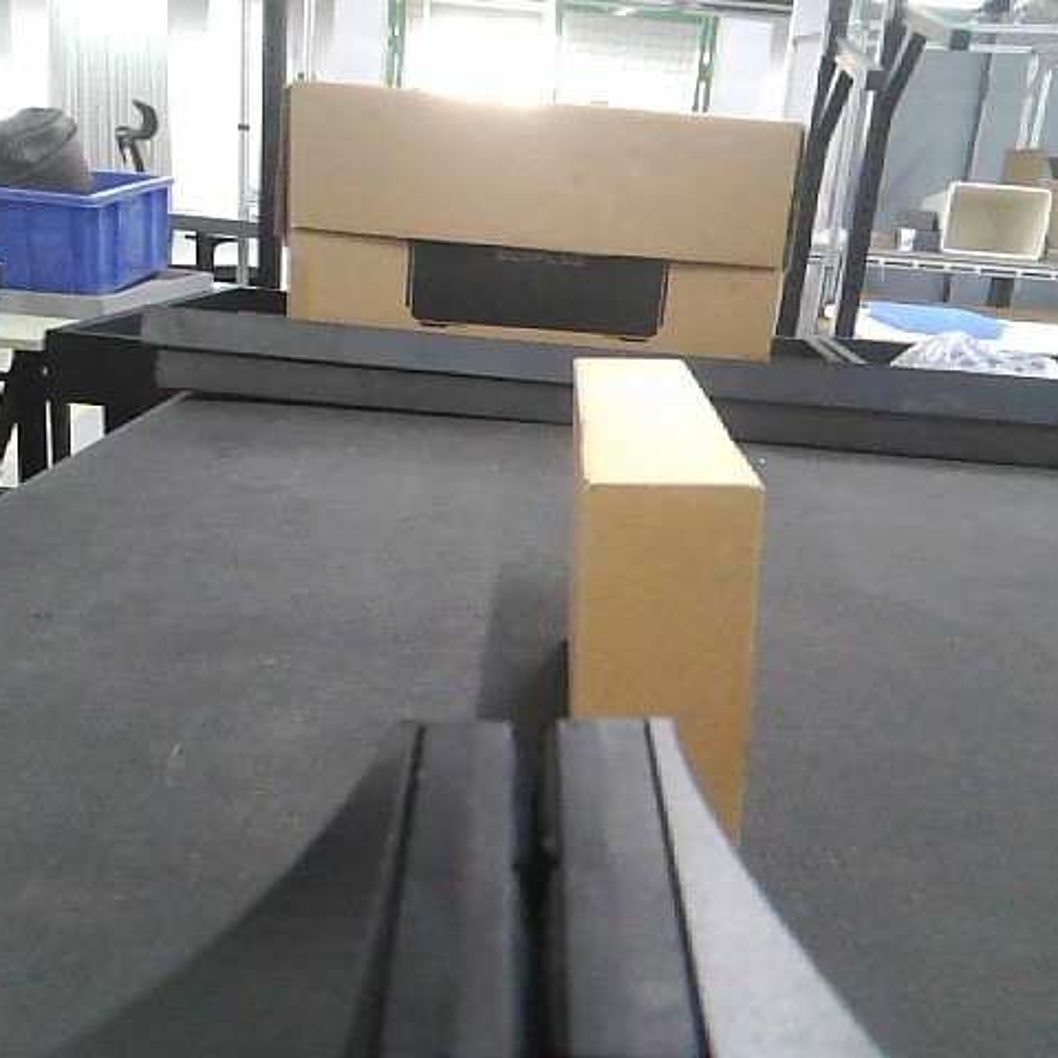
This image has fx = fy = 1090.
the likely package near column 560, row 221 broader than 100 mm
Yes
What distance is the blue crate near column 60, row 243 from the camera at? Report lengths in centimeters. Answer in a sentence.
The camera is separated from the blue crate near column 60, row 243 by 165.9 cm.
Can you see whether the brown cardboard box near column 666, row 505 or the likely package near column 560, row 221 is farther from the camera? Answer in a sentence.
Comparing the likely package near column 560, row 221 and the brown cardboard box near column 666, row 505, the more distant object is the likely package.
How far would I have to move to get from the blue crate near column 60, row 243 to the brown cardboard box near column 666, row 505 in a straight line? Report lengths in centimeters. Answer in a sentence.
A string stretched from the blue crate near column 60, row 243 to the brown cardboard box near column 666, row 505 would measure 156.4 cm.
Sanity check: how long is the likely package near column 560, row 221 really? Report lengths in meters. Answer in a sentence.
Physically, the likely package near column 560, row 221 is about 0.464 m in length.
